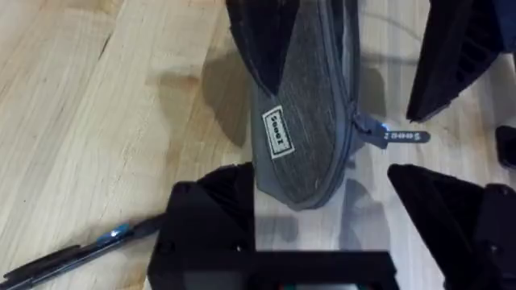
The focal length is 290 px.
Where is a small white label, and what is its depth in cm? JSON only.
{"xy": [280, 142], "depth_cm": 21.9}
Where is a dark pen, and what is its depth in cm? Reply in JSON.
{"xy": [35, 273], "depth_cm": 19.9}
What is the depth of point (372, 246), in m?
0.254
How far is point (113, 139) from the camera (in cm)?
24.4
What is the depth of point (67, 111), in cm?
24.5
